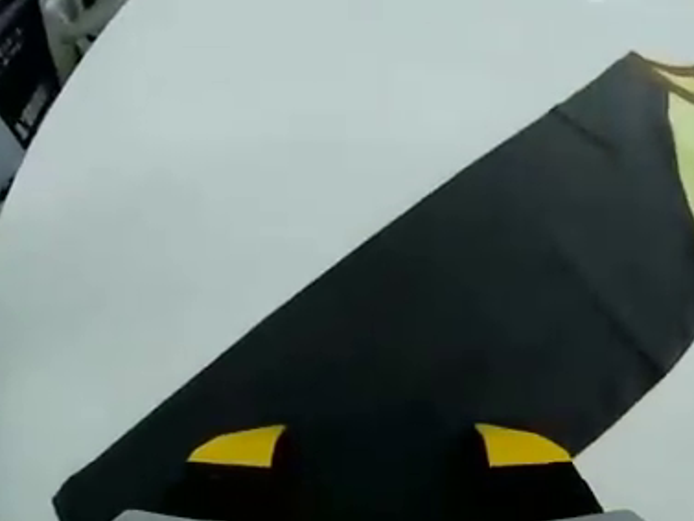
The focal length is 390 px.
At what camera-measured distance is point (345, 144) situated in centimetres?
19.5

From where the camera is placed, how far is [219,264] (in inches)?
6.52

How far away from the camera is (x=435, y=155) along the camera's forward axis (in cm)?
18.6

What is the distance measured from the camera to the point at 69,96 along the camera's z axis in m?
0.27

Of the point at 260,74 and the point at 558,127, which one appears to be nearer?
the point at 558,127

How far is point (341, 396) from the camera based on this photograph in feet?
0.44

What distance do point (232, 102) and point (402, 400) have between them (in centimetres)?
19.8

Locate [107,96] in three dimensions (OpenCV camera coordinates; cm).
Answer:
(-19.9, -13.1, 25.6)

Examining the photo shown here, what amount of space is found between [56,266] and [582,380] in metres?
0.26

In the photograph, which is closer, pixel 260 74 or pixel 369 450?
pixel 369 450

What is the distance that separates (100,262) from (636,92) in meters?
0.36

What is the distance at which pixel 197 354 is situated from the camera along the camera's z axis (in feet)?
0.48

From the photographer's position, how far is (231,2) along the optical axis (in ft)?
1.05

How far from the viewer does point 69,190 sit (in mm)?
205

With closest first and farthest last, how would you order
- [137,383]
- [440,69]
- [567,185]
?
1. [137,383]
2. [567,185]
3. [440,69]

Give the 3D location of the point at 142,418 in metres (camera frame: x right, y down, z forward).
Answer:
(-0.083, 0.063, 0.133)

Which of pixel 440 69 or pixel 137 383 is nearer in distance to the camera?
pixel 137 383

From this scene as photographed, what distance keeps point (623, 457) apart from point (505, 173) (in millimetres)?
140

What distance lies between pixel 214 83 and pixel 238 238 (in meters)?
0.14

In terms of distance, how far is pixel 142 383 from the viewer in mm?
141

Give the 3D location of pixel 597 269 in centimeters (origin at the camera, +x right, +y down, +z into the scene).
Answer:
(10.9, 0.4, 14.6)

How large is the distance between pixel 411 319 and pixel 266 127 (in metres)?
0.14

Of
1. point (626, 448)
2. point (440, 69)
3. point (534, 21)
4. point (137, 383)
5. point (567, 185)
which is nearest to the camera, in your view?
point (626, 448)
